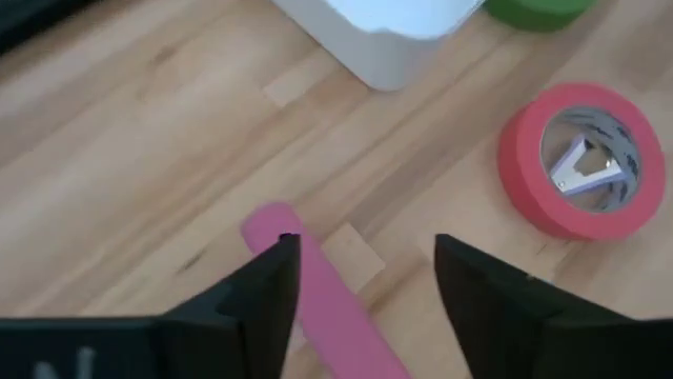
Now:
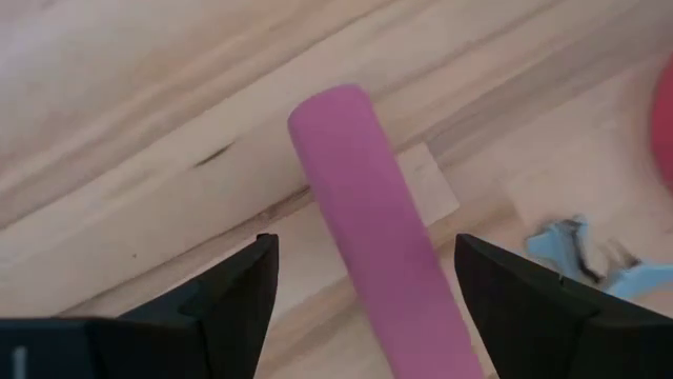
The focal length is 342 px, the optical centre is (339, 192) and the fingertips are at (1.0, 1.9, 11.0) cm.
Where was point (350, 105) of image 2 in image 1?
[281, 212]
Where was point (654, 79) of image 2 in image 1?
[495, 146]
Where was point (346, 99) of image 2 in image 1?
[277, 212]
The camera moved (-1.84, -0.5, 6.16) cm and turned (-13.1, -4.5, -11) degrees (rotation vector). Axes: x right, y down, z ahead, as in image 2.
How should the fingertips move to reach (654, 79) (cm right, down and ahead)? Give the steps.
In image 1: (495, 146)
Lens distortion: small
Corrected for the turn = (495, 146) rotated by (13.1, 4.5, 11) degrees = (552, 96)
Parallax in x = 552 − 654 = -102 px
Pixels from centre = 552 − 339 = 213 px
Depth = (focal length × move right − pixels from centre × move ahead) / parallax = (342 × (-1.84) − 213 × 6.16) / (-102) = (-629.28 − 1312.08) / (-102) = -1941.36 / (-102) = 19.0 cm
Right of the camera ≈ 17.8 cm
Down from the camera ≈ -6.4 cm
Offset = (right, down, depth) − fingertips = (17.8, -6.4, 19.0) − (1.0, 1.9, 11.0) = (16.8, -8.3, 8.0) cm
Between the fingers? no
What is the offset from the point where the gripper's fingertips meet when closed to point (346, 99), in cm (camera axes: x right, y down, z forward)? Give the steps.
In image 1: (277, 212)
Lens distortion: small
Corrected for the turn = (277, 212) rotated by (13.1, 4.5, 11) degrees = (308, 124)
Parallax in x = 308 − 346 = -38 px
Pixels from centre = 308 − 339 = -31 px
Depth = (focal length × move right − pixels from centre × move ahead) / parallax = (342 × (-1.84) − (-31) × 6.16) / (-38) = (-629.28 − (-190.96)) / (-38) = -438.32 / (-38) = 11.5 cm
Right of the camera = (x − centre x) × depth / focal length = (346 − 339) × 11.5 / 342 = 0.2 cm
Down from the camera = (y − centre y) × depth / focal length = (99 − 192) × 11.5 / 342 = -3.1 cm
Offset = (right, down, depth) − fingertips = (0.2, -3.1, 11.5) − (1.0, 1.9, 11.0) = (-0.8, -5.0, 0.5) cm
Between the fingers? no
